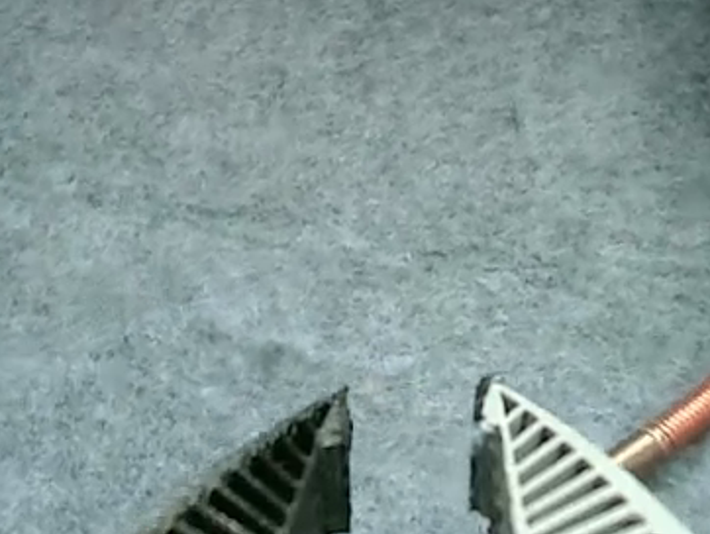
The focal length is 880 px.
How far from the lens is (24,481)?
0.768ft

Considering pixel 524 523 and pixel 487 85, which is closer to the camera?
pixel 524 523

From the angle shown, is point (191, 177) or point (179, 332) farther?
point (191, 177)

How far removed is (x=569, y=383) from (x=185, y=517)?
0.14 m

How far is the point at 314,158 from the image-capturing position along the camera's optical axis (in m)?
0.27

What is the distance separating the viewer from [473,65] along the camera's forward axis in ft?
0.89

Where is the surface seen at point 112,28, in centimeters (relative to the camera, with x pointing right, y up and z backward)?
(-8.0, 7.9, -30.2)

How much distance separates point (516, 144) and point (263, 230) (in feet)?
0.26

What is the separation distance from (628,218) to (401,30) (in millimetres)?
97

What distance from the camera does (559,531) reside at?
0.319 feet

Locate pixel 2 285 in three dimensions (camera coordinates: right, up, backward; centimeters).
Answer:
(-10.2, -0.5, -26.2)

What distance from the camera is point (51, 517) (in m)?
0.23

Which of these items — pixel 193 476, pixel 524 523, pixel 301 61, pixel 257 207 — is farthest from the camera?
pixel 301 61

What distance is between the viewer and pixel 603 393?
0.718ft

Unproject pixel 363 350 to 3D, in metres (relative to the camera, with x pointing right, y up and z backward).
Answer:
(0.002, -0.022, -0.235)

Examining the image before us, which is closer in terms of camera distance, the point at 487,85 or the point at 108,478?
the point at 108,478

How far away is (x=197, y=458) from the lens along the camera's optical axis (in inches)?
9.01

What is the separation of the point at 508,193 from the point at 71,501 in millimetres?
143

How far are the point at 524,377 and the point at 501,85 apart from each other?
0.09 m

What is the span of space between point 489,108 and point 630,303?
0.07m

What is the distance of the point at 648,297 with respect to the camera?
228mm

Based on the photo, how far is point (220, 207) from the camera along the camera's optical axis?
263 mm

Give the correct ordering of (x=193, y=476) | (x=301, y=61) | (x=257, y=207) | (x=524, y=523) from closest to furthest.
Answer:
(x=524, y=523) < (x=193, y=476) < (x=257, y=207) < (x=301, y=61)
